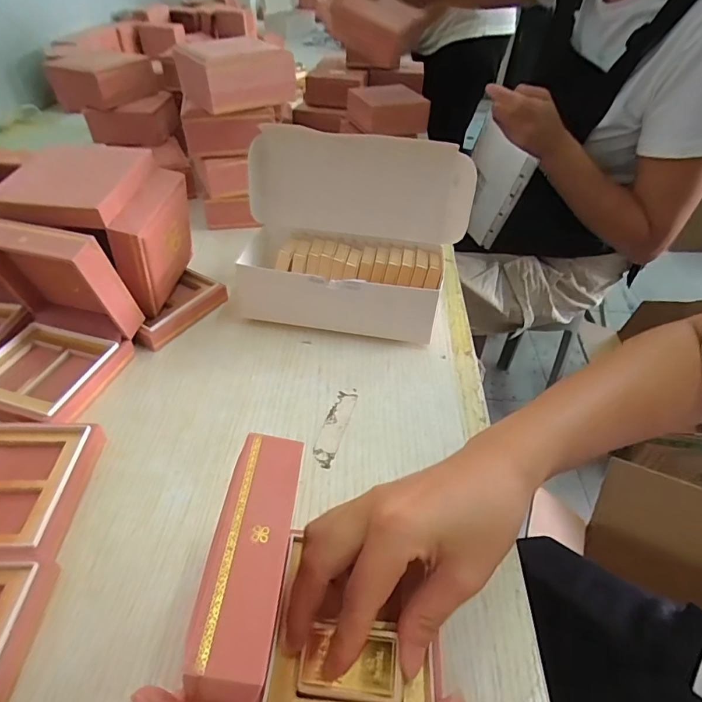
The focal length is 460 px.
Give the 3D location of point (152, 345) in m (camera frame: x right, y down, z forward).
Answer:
(-0.165, -0.005, 0.382)

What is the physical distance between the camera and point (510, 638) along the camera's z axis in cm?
24.1

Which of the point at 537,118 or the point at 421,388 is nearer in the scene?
the point at 421,388

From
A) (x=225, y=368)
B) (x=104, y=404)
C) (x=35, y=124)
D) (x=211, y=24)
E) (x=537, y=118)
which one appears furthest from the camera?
(x=211, y=24)

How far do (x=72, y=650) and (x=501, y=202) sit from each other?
64.3cm

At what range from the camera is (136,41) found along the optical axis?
102.2 centimetres

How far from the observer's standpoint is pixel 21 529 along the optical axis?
25.7 centimetres

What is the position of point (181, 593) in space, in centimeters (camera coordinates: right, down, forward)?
(-9.2, 13.2, 24.9)

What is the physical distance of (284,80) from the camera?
1.473ft

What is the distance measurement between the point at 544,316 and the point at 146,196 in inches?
26.93

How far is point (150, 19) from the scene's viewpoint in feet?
3.486

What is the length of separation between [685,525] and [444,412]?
71.1cm

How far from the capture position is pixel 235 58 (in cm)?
41.8

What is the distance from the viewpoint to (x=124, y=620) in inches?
9.47

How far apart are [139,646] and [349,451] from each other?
6.27 inches

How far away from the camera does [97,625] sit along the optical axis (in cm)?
23.9

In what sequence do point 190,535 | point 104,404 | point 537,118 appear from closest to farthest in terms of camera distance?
point 190,535, point 104,404, point 537,118

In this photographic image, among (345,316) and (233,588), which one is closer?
(233,588)

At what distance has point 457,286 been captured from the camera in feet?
1.524

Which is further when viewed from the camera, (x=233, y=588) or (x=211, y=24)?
(x=211, y=24)

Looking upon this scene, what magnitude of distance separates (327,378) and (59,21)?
1.400 m

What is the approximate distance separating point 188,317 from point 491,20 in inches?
46.01

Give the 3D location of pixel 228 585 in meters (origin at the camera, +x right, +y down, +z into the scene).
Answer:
(-0.042, 0.080, 0.155)
